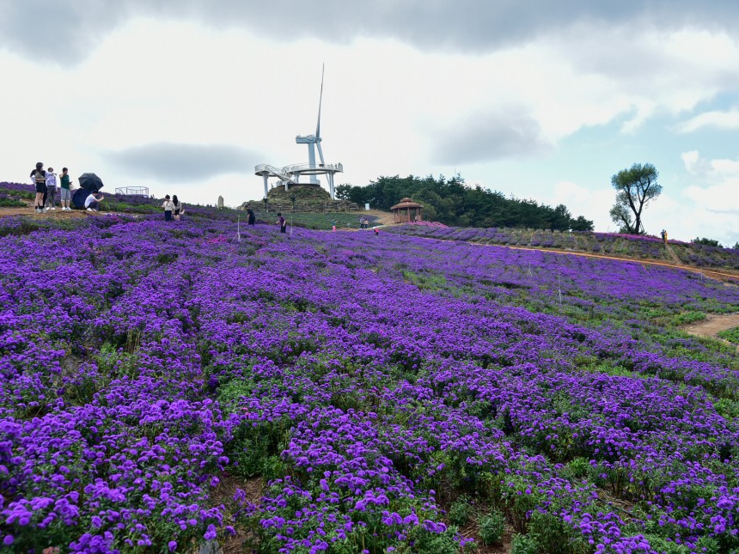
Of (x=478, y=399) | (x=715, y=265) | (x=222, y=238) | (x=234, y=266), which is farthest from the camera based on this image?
(x=715, y=265)

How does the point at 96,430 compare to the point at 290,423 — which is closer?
the point at 96,430

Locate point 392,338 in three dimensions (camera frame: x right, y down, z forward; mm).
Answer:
(566, 1522, 11786)

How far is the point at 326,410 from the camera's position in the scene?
7.13 m

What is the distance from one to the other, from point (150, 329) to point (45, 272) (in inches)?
158

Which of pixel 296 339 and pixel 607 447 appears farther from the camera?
pixel 296 339

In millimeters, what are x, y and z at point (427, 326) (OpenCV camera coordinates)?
(1659, 1421, 13634)

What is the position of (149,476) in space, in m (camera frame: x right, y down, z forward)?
(-2.27, 2.06, 5.03)

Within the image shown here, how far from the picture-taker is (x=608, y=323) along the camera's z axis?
19210 millimetres

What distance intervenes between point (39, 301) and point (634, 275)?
37.6m

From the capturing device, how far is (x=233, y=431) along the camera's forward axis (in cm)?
667

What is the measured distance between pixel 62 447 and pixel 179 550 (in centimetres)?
164

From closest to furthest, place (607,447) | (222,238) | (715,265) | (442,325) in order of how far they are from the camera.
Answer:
(607,447) < (442,325) < (222,238) < (715,265)

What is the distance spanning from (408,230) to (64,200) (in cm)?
3778

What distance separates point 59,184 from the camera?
958 inches

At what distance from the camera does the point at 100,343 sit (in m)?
9.08

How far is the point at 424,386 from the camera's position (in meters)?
9.47

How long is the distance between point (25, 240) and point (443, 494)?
1447cm

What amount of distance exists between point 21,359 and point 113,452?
2579mm

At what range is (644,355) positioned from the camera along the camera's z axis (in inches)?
539

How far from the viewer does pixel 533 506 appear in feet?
19.3

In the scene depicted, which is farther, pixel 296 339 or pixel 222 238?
pixel 222 238

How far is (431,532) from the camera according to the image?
507 centimetres
